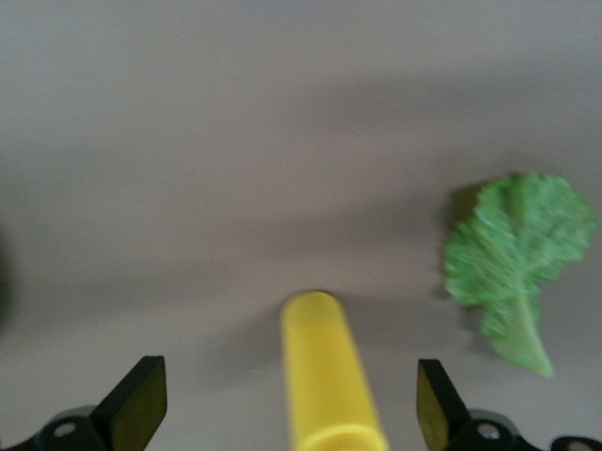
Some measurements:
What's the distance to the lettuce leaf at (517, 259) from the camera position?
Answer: around 31.4 centimeters
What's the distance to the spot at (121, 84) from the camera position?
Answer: around 27.0 centimeters
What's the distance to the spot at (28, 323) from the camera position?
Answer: around 33.0 centimeters
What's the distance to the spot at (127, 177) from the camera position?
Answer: around 29.3 centimeters
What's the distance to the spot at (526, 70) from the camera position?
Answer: around 28.4 centimeters
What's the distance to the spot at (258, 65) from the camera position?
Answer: around 27.1 centimeters
